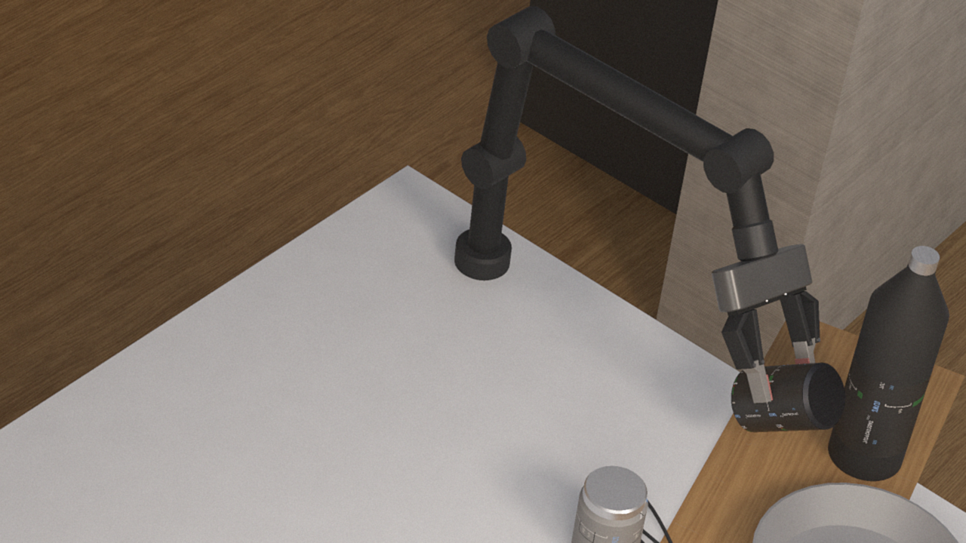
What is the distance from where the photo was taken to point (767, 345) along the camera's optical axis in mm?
3689

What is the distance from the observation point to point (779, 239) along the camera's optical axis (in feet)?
11.629

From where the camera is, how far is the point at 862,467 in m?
2.385

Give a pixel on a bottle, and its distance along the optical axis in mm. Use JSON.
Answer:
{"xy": [890, 370], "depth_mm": 2280}

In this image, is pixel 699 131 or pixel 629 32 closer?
pixel 699 131

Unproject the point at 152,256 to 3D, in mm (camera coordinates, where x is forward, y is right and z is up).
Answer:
(3913, -623, 28)

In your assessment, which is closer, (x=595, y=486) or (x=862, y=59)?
(x=595, y=486)

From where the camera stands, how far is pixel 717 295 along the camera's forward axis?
2.269 m

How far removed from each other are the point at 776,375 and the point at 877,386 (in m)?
0.113

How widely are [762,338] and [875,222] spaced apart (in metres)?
0.305

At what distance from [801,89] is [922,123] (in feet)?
1.400

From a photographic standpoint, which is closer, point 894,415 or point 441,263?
point 894,415

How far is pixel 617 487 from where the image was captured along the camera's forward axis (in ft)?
7.284

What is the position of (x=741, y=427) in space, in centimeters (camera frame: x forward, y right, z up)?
(244.4, 30.4, -18.4)

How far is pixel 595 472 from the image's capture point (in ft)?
7.328

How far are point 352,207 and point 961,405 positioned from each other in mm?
1565

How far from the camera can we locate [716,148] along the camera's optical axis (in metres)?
2.276

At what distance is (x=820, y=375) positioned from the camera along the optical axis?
227.9 cm
